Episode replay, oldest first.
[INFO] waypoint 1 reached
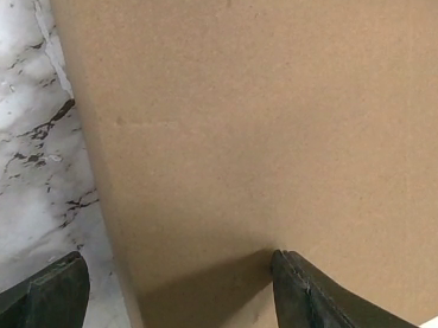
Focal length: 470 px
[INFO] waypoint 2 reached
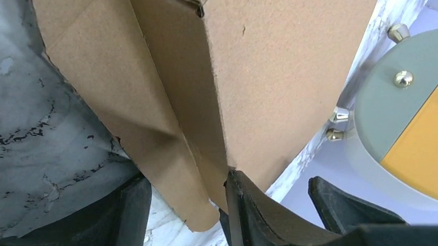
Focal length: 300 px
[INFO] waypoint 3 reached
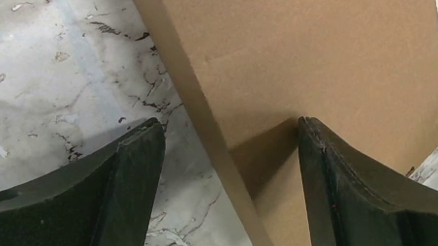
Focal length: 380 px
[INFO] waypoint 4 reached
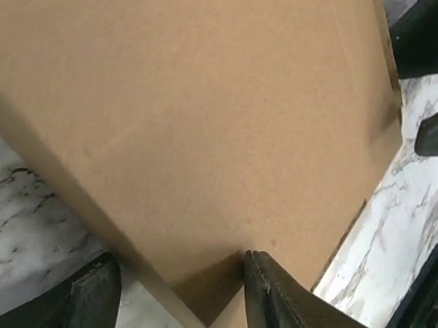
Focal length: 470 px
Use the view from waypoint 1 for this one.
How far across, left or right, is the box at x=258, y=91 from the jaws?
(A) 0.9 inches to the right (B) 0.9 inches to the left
A
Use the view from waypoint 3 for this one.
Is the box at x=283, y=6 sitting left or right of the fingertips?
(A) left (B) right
B
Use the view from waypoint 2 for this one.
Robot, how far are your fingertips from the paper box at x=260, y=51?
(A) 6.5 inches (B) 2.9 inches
B
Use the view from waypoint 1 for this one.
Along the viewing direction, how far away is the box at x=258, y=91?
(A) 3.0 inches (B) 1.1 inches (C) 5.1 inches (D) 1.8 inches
C
